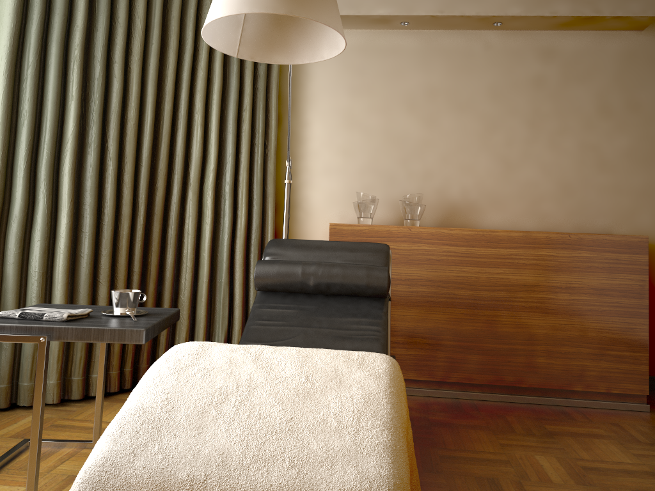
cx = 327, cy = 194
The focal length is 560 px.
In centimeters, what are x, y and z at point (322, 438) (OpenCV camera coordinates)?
(-1, 48, 110)

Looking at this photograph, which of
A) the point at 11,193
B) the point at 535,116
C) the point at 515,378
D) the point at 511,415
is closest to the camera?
the point at 11,193

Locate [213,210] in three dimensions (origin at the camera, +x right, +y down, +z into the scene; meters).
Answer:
(-0.63, 0.09, 3.14)

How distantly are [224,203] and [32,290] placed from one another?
1.06 metres

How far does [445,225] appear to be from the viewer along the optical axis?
3482 mm

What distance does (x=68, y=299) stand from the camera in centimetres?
266

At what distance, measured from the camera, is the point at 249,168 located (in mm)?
3281

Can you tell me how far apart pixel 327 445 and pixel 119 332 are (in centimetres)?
82

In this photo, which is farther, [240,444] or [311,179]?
[311,179]

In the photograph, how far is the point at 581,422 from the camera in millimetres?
2658

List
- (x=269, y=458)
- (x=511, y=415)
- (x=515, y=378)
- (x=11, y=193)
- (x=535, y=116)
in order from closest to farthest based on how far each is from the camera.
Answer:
(x=269, y=458), (x=11, y=193), (x=511, y=415), (x=515, y=378), (x=535, y=116)

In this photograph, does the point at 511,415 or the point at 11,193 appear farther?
the point at 511,415

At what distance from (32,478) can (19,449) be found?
20.7 inches

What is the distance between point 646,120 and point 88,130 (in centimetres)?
316

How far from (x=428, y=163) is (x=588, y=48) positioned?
1.21m

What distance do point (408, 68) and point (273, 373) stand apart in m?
2.66

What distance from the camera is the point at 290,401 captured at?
3.96 ft

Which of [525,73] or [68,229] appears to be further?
[525,73]

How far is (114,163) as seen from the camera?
2.77 m

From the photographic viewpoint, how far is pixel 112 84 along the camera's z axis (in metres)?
2.80

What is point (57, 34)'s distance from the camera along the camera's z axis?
262cm

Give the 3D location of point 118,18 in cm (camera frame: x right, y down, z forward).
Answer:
(-105, -88, 283)

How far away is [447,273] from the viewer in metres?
3.03
